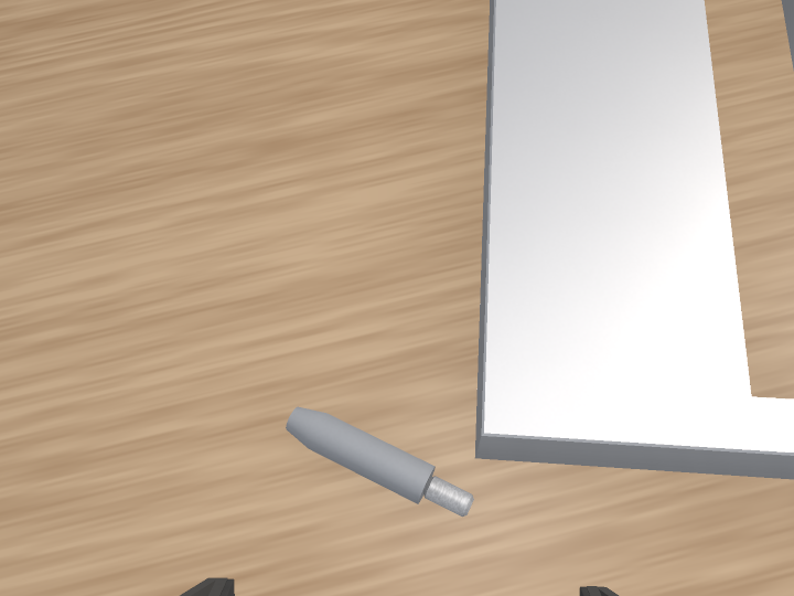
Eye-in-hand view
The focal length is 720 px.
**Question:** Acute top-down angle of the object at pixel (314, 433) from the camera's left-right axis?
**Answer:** Around 27°.

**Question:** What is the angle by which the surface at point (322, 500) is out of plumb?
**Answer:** Around 90°.

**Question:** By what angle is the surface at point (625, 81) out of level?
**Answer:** Around 0°.

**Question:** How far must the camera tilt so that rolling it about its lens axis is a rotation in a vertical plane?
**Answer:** Around 67°.

